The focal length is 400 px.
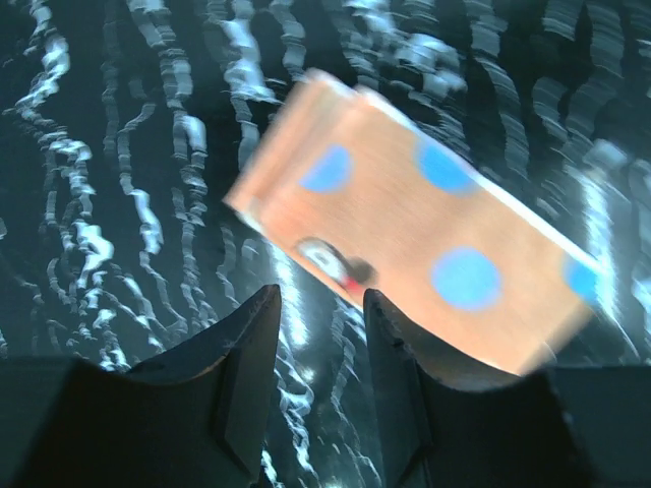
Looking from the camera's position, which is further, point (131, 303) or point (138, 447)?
point (131, 303)

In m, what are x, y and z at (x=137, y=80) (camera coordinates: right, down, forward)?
(-0.147, -0.130, 0.305)

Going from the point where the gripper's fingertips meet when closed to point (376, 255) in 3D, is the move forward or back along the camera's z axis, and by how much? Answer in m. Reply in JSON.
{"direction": "forward", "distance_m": 0.148}

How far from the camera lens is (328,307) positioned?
0.32 metres

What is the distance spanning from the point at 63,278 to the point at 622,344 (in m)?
0.46

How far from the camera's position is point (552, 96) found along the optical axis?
27.6 cm

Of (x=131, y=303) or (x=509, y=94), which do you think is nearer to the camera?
(x=509, y=94)

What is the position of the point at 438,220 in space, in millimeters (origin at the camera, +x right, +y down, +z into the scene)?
(81, -20, 288)

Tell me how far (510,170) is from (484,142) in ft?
0.09

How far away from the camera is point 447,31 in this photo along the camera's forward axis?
277mm

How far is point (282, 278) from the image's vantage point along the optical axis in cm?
31.8

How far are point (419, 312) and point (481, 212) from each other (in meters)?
0.09

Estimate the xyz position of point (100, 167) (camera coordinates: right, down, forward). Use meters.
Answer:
(-0.184, -0.066, 0.320)

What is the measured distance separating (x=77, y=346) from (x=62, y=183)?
0.14 metres

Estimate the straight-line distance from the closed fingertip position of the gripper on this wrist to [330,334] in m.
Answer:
0.18

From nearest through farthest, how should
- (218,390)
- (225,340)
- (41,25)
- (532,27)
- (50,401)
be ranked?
1. (50,401)
2. (218,390)
3. (225,340)
4. (532,27)
5. (41,25)

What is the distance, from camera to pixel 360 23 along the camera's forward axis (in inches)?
11.11

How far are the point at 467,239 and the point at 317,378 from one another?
164mm

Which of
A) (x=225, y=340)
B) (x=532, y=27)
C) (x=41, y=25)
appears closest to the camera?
(x=225, y=340)

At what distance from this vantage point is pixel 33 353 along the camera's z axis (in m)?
0.35

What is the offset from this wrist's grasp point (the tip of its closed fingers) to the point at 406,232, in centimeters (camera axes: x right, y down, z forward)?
(6.0, -3.1, 14.1)

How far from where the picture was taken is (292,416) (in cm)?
33.8

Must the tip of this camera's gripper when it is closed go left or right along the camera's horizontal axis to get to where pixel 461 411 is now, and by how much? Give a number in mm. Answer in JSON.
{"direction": "right", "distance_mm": 18}

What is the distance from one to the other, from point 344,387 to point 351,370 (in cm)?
1.7

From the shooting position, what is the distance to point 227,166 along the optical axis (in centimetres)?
30.8

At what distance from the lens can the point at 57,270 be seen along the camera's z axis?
13.32 inches

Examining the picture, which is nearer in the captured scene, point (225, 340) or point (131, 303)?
point (225, 340)
